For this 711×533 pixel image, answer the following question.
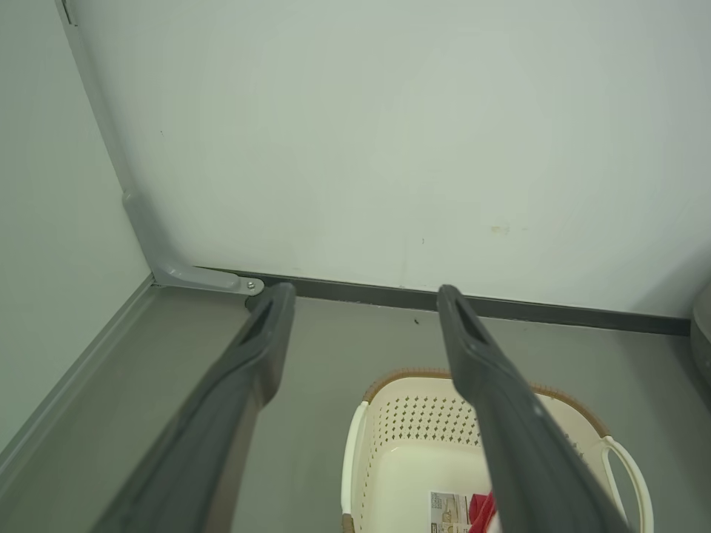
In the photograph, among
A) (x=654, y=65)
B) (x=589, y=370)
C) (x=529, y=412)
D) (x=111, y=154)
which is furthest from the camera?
(x=589, y=370)

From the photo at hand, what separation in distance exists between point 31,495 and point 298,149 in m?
0.591

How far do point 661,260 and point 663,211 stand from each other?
0.104 m

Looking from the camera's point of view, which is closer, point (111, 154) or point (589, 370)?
point (111, 154)

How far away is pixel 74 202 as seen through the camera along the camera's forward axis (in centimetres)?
48.3

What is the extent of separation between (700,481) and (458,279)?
47.6cm

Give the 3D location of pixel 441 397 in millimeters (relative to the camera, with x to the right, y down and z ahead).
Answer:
(113, 173, 457)

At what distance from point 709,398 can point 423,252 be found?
572mm

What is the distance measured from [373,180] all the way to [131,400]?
50.9 cm

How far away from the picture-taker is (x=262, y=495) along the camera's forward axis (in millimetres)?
447

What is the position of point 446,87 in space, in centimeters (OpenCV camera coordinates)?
(12.3, -23.8, 47.9)

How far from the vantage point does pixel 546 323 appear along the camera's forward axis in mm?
702

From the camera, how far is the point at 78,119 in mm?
477

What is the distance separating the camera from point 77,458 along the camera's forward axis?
0.467 metres

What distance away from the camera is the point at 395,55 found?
46.3 centimetres

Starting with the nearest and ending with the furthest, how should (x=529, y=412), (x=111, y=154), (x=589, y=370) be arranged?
1. (x=529, y=412)
2. (x=111, y=154)
3. (x=589, y=370)

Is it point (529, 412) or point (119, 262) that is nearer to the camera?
point (529, 412)

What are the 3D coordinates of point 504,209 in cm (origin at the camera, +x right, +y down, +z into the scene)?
(24.2, -9.2, 57.5)

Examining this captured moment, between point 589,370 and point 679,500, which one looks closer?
point 679,500

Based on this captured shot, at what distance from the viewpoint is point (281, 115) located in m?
0.524

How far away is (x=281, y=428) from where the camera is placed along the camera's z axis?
518 mm

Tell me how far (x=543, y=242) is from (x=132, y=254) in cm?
70.2

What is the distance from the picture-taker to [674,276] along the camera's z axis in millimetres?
612
